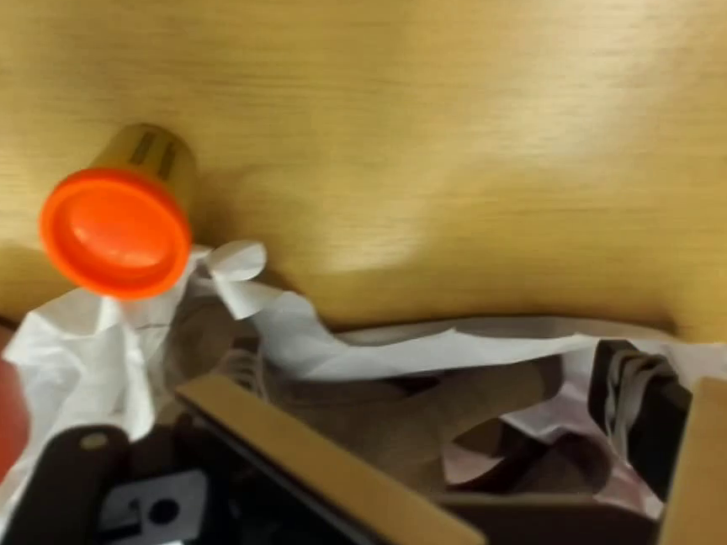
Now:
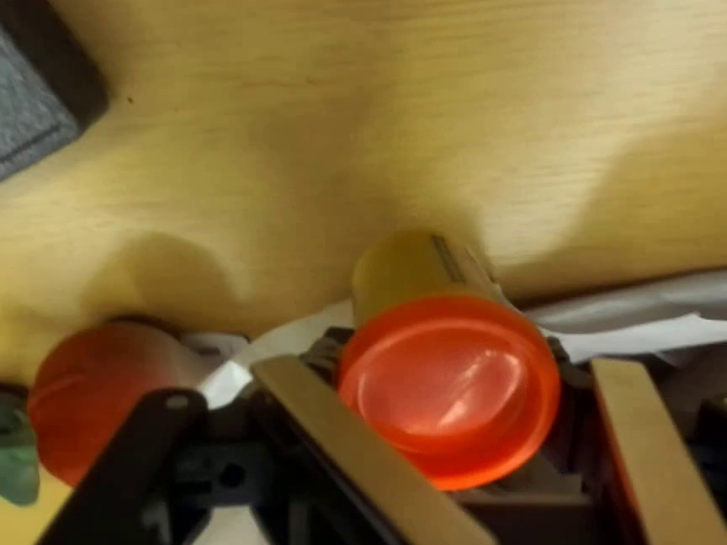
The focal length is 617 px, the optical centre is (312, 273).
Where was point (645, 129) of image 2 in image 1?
[427, 189]
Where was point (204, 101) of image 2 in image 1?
[50, 127]
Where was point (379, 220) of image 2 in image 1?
[210, 245]
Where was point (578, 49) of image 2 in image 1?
[368, 120]
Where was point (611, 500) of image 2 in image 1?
on the gripper
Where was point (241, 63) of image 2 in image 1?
[83, 98]
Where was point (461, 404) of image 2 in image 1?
hidden
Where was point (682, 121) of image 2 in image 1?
[455, 186]
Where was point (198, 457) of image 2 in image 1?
on the gripper
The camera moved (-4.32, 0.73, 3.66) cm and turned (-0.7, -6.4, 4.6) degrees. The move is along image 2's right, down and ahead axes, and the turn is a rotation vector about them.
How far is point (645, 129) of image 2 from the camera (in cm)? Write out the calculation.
Match in image 1: (427, 189)
Lens distortion: small
Without the rotation = (427, 189) rotated by (0.7, 6.4, -4.6) degrees = (493, 167)
Parallax in x = 493 - 645 = -152 px
Pixels from centre = 493 - 312 = 181 px
Depth = (focal length · move right - pixels from centre · move ahead) / parallax = (617 · (-4.32) - 181 · 3.66) / (-152) = (-2665.44 - 662.46) / (-152) = -3327.9 / (-152) = 21.9 cm
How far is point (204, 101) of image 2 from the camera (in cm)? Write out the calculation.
Match in image 1: (50, 127)
Lens distortion: small
Without the rotation = (50, 127) rotated by (0.7, 6.4, -4.6) degrees = (117, 143)
Parallax in x = 117 - 204 = -87 px
Pixels from centre = 117 - 312 = -195 px
Depth = (focal length · move right - pixels from centre · move ahead) / parallax = (617 · (-4.32) - (-195) · 3.66) / (-87) = (-2665.44 - (-713.7)) / (-87) = -1951.74 / (-87) = 22.4 cm
